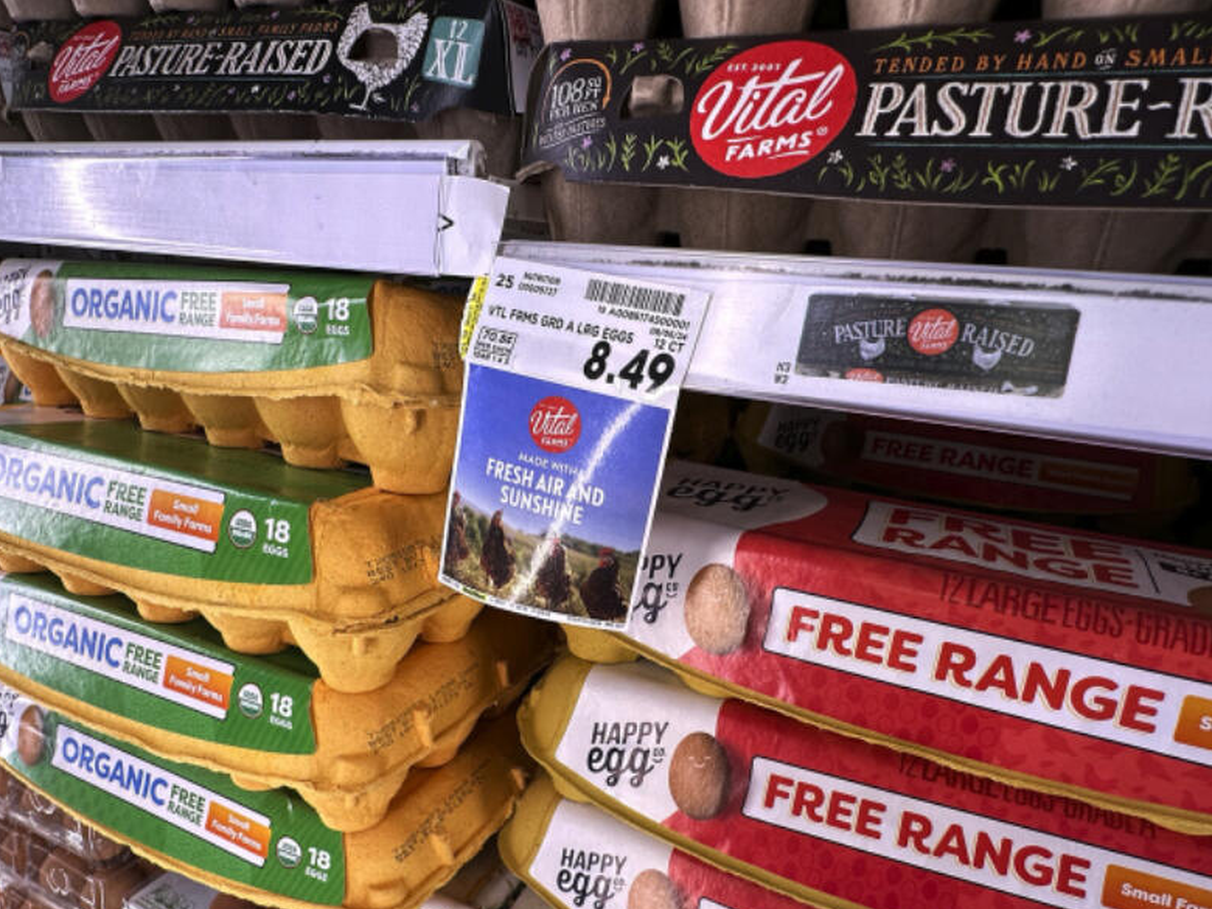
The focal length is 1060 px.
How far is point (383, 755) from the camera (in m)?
0.542
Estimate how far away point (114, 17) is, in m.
0.571
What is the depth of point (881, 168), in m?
0.374
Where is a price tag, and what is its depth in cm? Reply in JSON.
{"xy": [563, 434], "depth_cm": 42.9}
